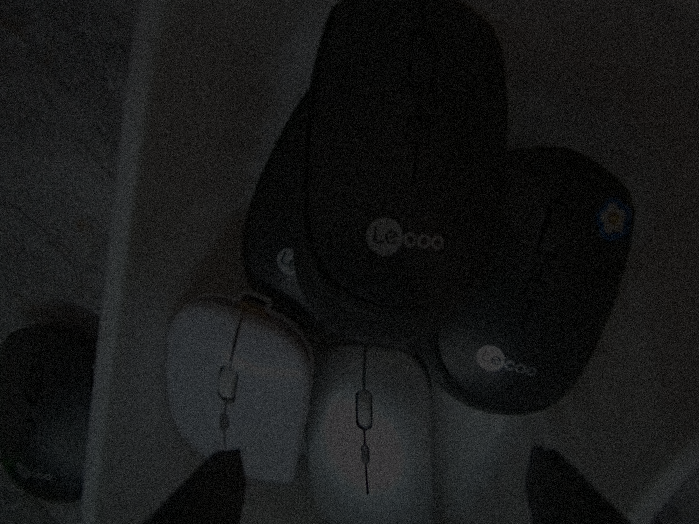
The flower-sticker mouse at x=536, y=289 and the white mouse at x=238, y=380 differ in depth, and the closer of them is the flower-sticker mouse.
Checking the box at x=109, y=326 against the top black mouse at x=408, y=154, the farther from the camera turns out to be the box.
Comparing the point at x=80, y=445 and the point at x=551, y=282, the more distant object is the point at x=80, y=445.
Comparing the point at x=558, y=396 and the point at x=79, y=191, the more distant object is the point at x=79, y=191.
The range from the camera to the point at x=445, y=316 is 11 centimeters.
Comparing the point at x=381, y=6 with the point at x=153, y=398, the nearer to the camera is the point at x=381, y=6.
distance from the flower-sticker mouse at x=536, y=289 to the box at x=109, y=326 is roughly 13 centimeters
